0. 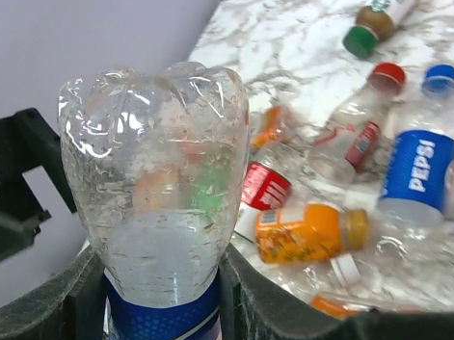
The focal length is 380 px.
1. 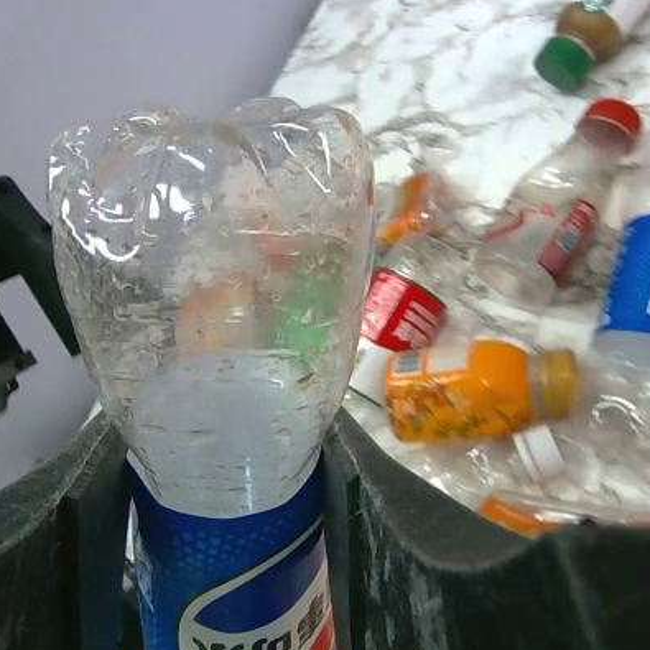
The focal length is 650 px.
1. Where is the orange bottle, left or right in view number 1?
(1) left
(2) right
(2) right
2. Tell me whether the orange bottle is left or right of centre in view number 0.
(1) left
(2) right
(2) right
